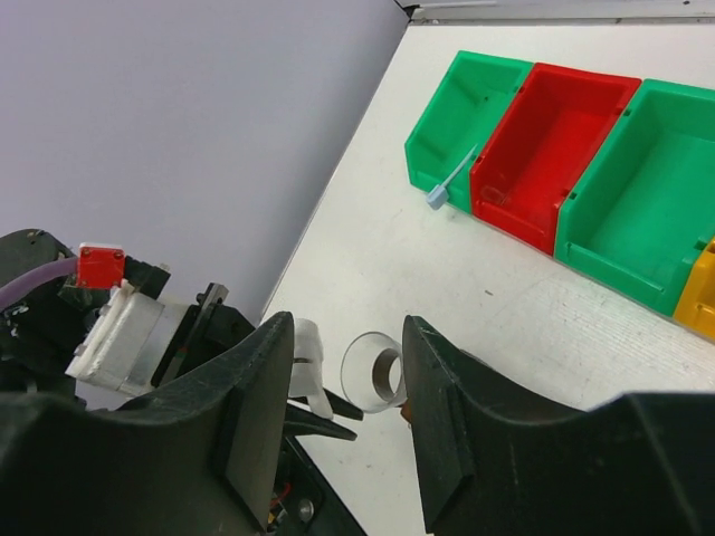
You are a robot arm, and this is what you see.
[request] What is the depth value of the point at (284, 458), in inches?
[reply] It's 26.5 inches away.
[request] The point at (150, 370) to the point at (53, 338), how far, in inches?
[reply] I'd say 4.4 inches.
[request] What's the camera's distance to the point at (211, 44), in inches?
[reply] Somewhere near 26.4 inches.
